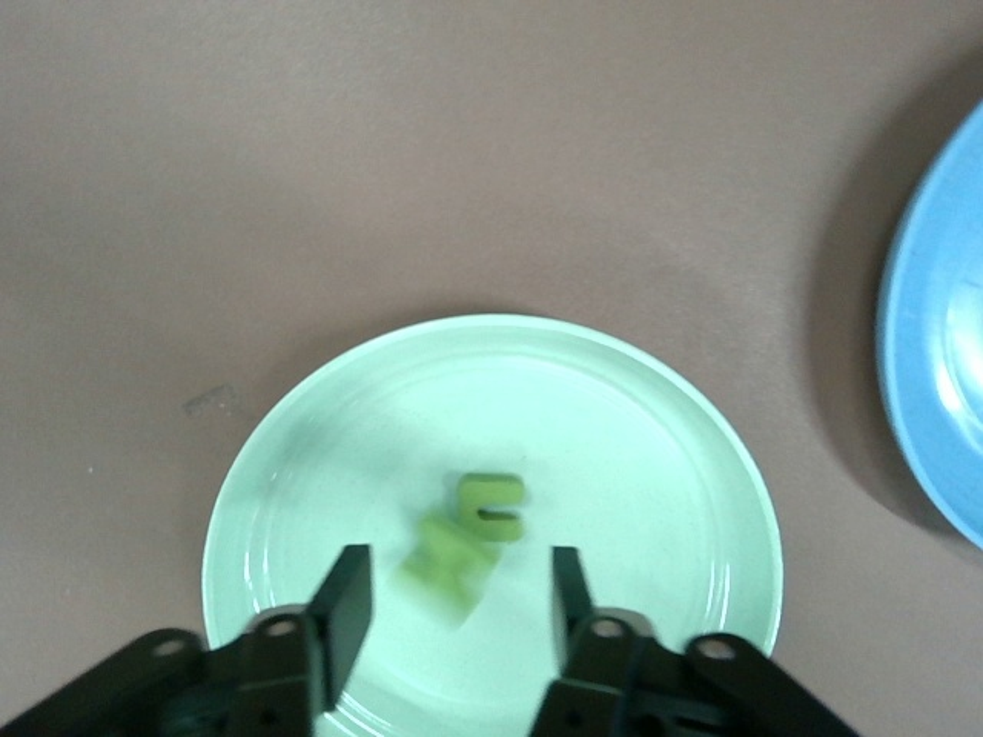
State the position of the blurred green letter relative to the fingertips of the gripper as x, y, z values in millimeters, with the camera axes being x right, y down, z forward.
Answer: (-8, 4, 47)
